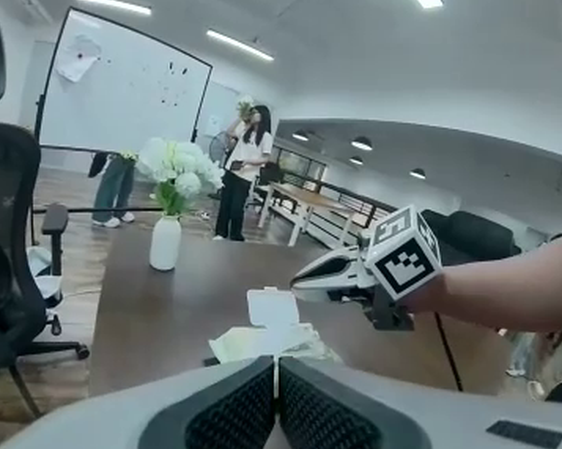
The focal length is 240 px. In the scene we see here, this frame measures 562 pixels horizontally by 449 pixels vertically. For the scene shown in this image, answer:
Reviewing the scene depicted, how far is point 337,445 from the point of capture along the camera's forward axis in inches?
2.36

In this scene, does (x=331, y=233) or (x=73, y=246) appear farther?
(x=331, y=233)

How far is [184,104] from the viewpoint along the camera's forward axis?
5.995 ft

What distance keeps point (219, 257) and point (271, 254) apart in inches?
7.98

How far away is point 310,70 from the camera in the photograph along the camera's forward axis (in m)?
4.48

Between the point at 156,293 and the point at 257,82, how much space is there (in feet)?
18.14

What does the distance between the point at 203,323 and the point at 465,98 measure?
342.3 centimetres

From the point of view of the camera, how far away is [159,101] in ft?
5.37

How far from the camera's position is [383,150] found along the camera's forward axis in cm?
459.8

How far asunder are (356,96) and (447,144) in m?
1.75

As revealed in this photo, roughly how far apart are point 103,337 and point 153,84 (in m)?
1.90

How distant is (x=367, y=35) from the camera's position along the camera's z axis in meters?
3.31

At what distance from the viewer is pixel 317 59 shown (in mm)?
4318

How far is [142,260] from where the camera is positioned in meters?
0.51

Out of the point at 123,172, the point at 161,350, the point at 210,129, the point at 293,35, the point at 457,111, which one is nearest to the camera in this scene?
the point at 161,350

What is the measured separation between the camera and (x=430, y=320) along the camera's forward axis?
0.66 meters

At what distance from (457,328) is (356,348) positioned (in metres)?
0.49

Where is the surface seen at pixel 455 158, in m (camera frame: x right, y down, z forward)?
(2.939, -1.144, 3.462)

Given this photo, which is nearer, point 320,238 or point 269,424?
point 269,424

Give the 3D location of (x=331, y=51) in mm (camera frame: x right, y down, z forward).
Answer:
(977, -3337, 4005)

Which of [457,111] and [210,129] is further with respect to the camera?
[210,129]

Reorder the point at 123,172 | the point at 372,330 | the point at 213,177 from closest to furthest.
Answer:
1. the point at 213,177
2. the point at 372,330
3. the point at 123,172

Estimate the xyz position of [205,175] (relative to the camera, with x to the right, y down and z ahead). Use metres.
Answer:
(-0.142, -0.094, 0.435)
